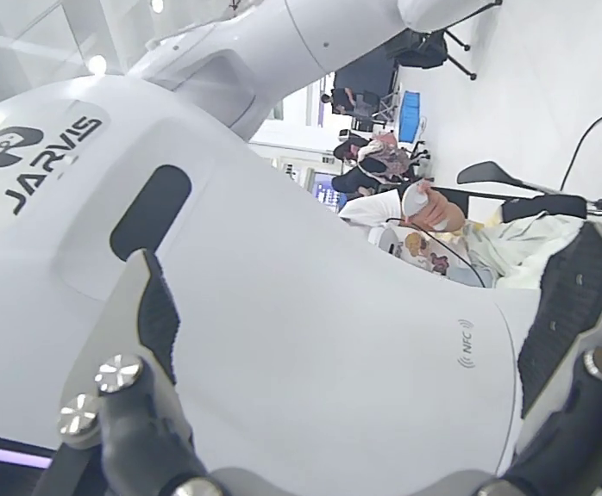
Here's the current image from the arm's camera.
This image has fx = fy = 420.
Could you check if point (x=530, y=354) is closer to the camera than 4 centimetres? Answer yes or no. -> no
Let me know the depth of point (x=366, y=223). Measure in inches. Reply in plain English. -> The distance from the camera to point (x=366, y=223) is 39.8 inches.
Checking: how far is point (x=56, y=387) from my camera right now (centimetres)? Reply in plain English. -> Point (x=56, y=387) sits 20.5 centimetres from the camera.
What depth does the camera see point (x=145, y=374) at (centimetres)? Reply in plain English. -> From the viewpoint of this photo, point (x=145, y=374) is 8.6 centimetres away.
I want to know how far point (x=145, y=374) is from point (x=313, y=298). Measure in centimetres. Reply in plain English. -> Going straight from point (x=145, y=374) to point (x=313, y=298) covers 19.6 centimetres.
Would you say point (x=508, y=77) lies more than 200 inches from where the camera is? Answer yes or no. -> no
